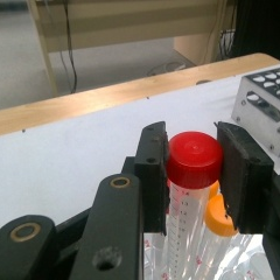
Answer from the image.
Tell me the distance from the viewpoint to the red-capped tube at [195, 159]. I'd say 9.7 cm.
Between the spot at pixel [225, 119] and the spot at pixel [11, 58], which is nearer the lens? The spot at pixel [225, 119] is the nearer one.
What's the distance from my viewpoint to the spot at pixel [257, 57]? The spot at pixel [257, 57] sits about 62.7 cm away.
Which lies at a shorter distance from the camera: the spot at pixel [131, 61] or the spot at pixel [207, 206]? That's the spot at pixel [207, 206].
